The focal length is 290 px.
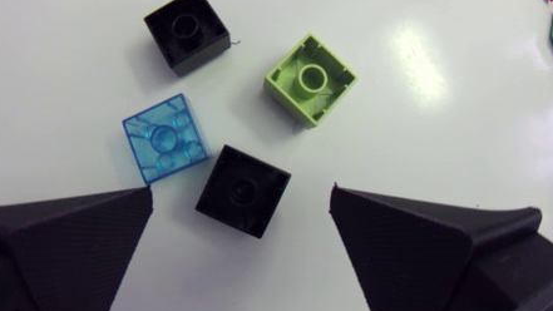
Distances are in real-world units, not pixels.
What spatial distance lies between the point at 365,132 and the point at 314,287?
8.9 centimetres

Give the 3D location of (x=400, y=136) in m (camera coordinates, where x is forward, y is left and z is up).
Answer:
(0.151, -0.071, 0.009)

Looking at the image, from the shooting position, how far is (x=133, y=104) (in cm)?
13.5

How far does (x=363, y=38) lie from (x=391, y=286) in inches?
5.09

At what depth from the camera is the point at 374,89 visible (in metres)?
0.149

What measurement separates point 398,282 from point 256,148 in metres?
0.094

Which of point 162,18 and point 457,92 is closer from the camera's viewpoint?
point 162,18

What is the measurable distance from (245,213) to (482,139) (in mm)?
162

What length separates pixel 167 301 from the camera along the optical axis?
138 millimetres

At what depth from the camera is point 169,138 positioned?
11.8 centimetres

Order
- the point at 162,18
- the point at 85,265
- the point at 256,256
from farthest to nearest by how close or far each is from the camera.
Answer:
the point at 256,256 → the point at 162,18 → the point at 85,265

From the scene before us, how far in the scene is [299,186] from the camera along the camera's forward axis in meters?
0.145

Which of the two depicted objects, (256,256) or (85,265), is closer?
(85,265)

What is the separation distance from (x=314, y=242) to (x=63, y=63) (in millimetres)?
179

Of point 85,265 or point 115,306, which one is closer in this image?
point 85,265

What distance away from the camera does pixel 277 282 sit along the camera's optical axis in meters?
0.144

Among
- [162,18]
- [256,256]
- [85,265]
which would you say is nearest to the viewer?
[85,265]

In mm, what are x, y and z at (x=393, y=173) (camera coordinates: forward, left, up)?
(150, -65, -11)

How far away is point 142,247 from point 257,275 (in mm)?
63

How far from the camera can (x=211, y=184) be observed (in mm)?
120

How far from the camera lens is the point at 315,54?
13.0cm

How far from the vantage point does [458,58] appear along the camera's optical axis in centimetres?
15.6

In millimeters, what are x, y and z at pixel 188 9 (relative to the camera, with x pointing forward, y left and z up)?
(123, 42, 72)
